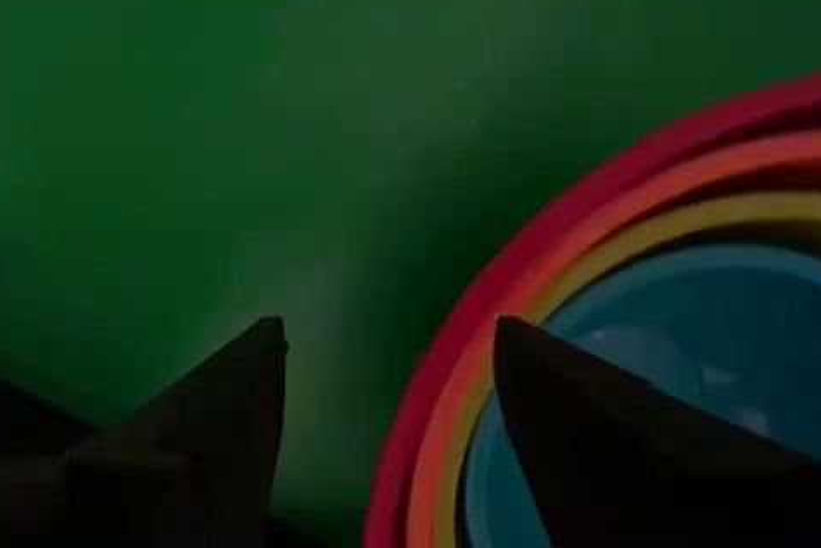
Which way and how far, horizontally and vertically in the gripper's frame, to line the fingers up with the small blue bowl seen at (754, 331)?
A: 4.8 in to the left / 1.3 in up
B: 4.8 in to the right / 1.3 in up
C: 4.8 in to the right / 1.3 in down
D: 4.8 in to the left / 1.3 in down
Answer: C
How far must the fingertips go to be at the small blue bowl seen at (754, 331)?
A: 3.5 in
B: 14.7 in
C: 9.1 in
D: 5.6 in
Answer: D
